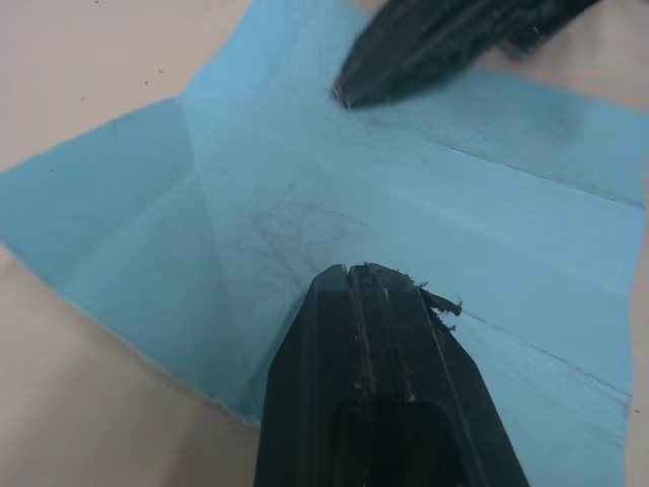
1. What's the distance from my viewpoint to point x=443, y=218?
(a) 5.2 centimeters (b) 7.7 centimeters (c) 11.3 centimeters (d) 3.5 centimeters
(c)
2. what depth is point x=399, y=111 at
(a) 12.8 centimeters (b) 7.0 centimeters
(a)
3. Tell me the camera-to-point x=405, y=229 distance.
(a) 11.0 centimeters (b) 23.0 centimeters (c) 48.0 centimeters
(a)
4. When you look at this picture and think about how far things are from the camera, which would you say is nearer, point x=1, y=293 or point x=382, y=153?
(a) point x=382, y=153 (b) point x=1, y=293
(b)
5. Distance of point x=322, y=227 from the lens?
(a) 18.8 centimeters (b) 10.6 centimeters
(b)
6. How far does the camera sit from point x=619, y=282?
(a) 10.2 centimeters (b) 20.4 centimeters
(a)
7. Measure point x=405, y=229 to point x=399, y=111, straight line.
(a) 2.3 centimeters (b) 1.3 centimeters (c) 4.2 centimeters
(c)
